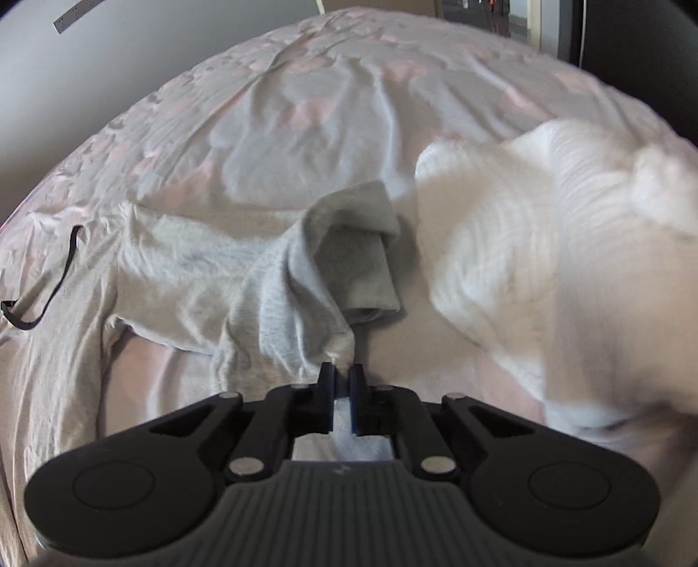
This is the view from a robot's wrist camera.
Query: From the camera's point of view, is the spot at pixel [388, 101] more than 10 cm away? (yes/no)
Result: Yes
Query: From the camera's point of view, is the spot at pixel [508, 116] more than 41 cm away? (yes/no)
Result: No
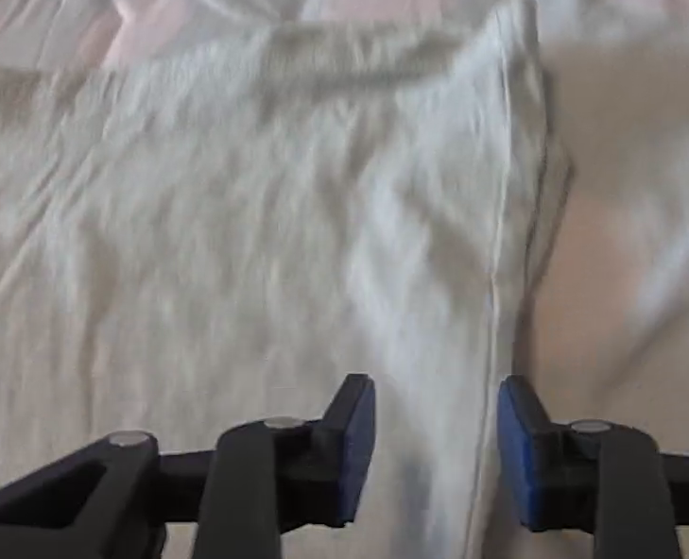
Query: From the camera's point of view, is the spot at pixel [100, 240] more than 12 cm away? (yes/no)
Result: Yes
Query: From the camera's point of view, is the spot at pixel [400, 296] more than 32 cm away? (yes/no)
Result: No
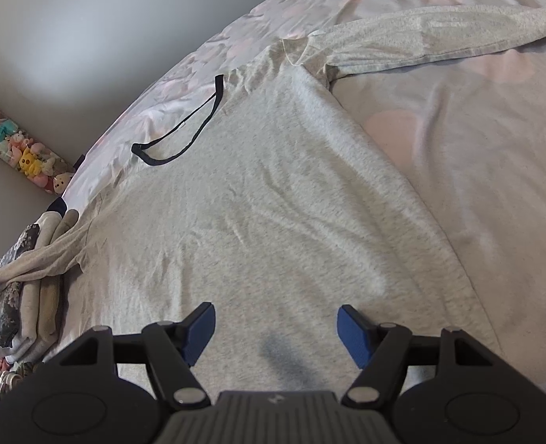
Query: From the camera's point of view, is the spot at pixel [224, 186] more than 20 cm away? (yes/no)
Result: Yes
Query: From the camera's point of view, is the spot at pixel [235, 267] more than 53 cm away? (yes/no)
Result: No
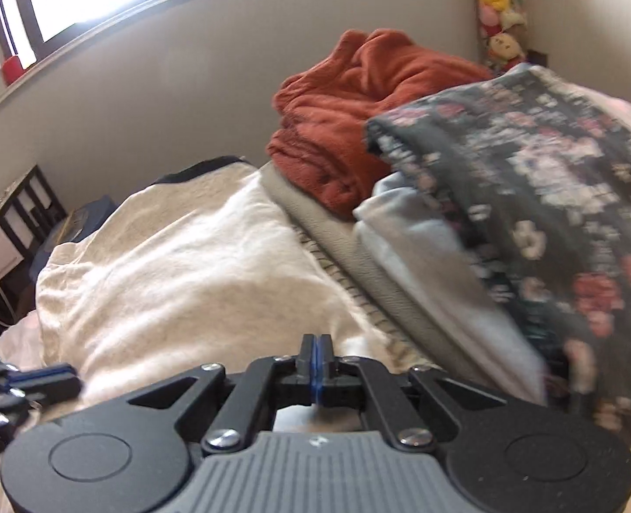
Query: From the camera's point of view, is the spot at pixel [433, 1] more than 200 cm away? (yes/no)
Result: No
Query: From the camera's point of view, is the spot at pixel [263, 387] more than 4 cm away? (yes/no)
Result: Yes
